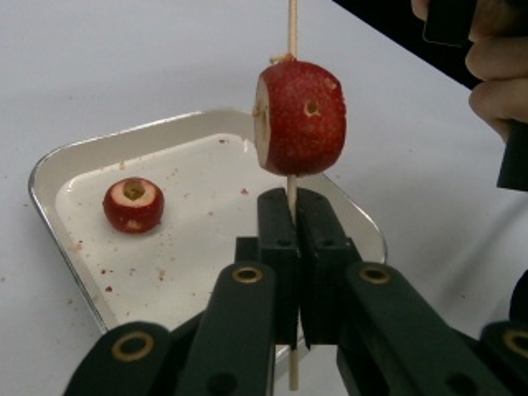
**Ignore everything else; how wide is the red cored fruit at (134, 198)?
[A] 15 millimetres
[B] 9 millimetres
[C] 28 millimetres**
C

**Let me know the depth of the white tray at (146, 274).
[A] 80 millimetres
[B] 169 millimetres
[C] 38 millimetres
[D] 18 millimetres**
B

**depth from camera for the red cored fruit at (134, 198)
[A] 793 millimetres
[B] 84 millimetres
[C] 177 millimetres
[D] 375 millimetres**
C

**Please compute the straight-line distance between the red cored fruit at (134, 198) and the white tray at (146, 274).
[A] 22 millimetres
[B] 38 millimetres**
B

